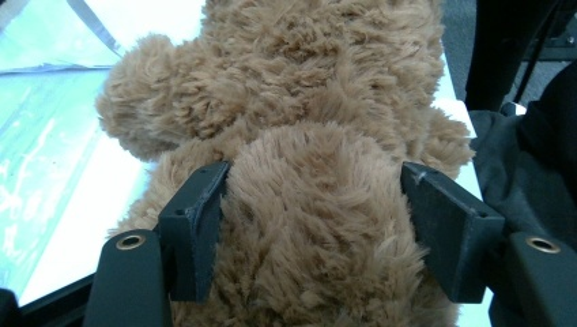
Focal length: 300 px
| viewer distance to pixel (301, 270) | 7.9 centimeters |
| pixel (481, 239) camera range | 6.8 centimeters |
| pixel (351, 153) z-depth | 9.1 centimeters |
